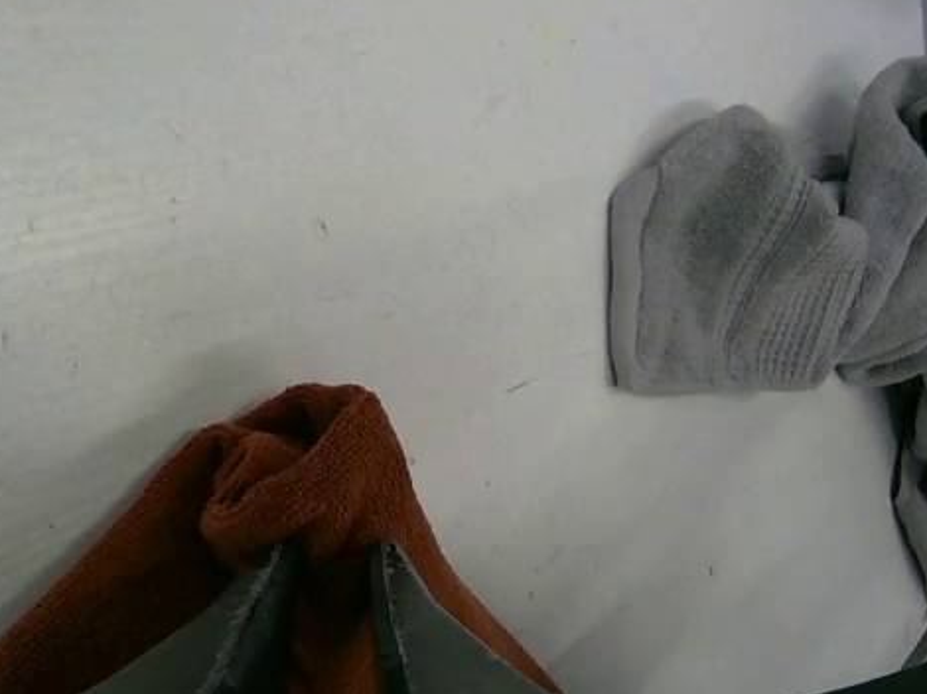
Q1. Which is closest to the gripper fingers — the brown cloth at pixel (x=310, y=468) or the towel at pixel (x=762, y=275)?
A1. the brown cloth

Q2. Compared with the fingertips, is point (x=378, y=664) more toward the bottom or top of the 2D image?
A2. bottom

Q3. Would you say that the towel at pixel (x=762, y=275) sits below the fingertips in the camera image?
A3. no

